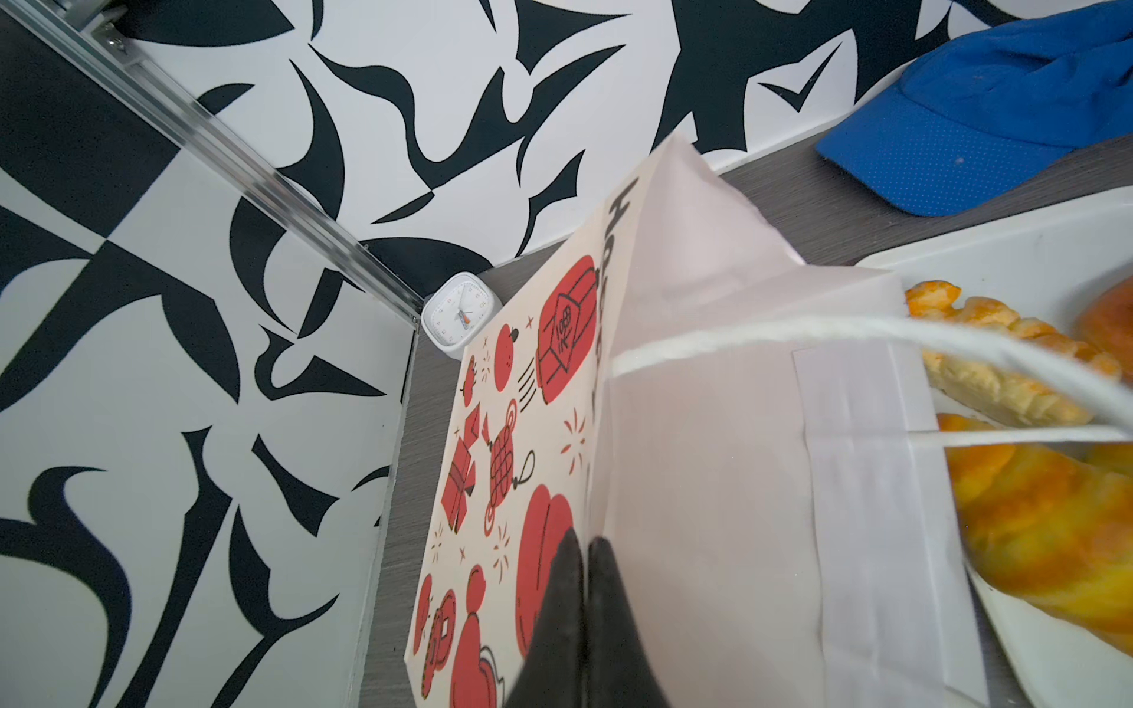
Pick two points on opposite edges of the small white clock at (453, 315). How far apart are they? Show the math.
Physical span ≈ 9.3 cm
Edge pixels: (432, 342), (482, 280)
Span in pixels = √((482 - 432)² + (342 - 280)²) = 80 px
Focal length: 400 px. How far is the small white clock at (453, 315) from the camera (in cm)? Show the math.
Depth = focal length · physical span / span in pixels = 400 · 9.3 / 80 = 46.5 cm
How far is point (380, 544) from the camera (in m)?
0.491
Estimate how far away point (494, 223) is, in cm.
55.5
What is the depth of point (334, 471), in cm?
46.9
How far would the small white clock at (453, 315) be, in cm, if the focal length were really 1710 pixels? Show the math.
Depth = focal length · physical span / span in pixels = 1710 · 9.3 / 80 = 198.8 cm
